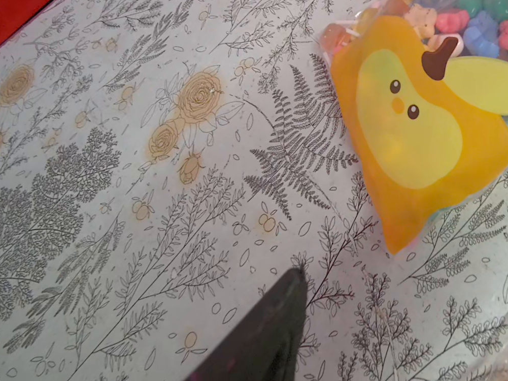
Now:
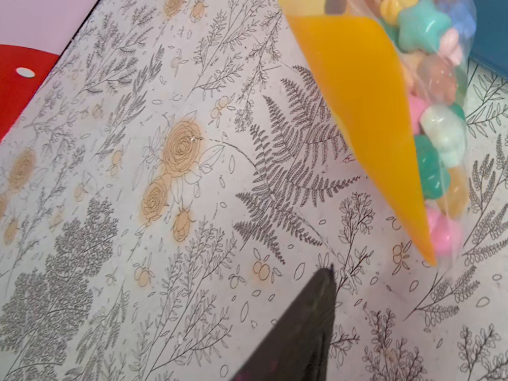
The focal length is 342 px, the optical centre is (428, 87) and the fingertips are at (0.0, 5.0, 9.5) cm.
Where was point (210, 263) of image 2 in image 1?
[215, 209]
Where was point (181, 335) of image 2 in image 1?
[175, 270]
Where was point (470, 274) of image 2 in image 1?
[462, 254]
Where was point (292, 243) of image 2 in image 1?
[301, 203]
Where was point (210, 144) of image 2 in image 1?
[230, 98]
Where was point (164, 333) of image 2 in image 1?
[158, 266]
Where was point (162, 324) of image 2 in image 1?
[156, 257]
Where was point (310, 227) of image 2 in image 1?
[321, 191]
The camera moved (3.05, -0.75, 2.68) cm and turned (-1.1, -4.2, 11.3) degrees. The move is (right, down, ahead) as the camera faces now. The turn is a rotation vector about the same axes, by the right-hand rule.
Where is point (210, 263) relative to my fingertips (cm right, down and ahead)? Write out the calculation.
In image 1: (215, 209)
Lens distortion: small
Without the rotation = (215, 209) rotated by (1.1, 4.2, -11.3) degrees = (275, 232)
Disparity in x = 275 - 210 = 65 px
Pixels from centre = 275 - 428 = -153 px
Depth = (focal length * move right - pixels from centre * move ahead) / disparity = (342 * 3.05 - (-153) * 2.68) / 65 = (1043.1 - (-410.04)) / 65 = 1453.14 / 65 = 22.4 cm
Right of the camera ~ -14.3 cm
Down from the camera ~ 10.8 cm
From the fingertips = (right, down, depth) - fingertips = (-14.3, 10.8, 22.4) - (0.0, 5.0, 9.5) = (-14.3, 5.8, 12.9) cm
Between the fingers? no
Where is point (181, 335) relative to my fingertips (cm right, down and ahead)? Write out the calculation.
In image 1: (175, 270)
Lens distortion: small
Without the rotation = (175, 270) rotated by (1.1, 4.2, -11.3) degrees = (251, 295)
Disparity in x = 251 - 181 = 70 px
Pixels from centre = 251 - 428 = -177 px
Depth = (focal length * move right - pixels from centre * move ahead) / disparity = (342 * 3.05 - (-177) * 2.68) / 70 = (1043.1 - (-474.36)) / 70 = 1517.46 / 70 = 21.7 cm
Right of the camera ~ -15.8 cm
Down from the camera ~ 14.8 cm
From the fingertips = (right, down, depth) - fingertips = (-15.8, 14.8, 21.7) - (0.0, 5.0, 9.5) = (-15.8, 9.8, 12.2) cm
Between the fingers? no
